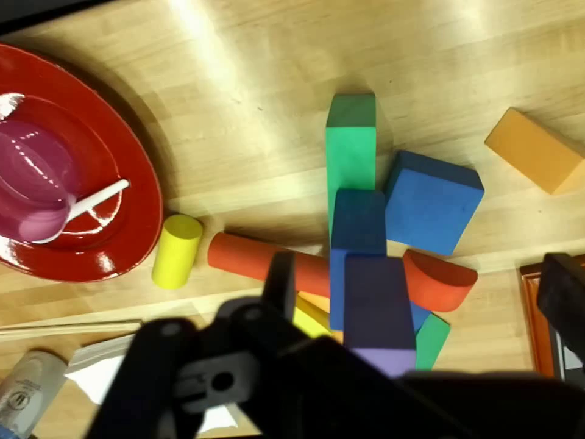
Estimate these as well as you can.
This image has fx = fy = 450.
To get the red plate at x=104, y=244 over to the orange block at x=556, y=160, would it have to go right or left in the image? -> Right.
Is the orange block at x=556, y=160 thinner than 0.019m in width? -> No.
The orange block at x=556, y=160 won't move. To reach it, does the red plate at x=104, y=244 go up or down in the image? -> Up.
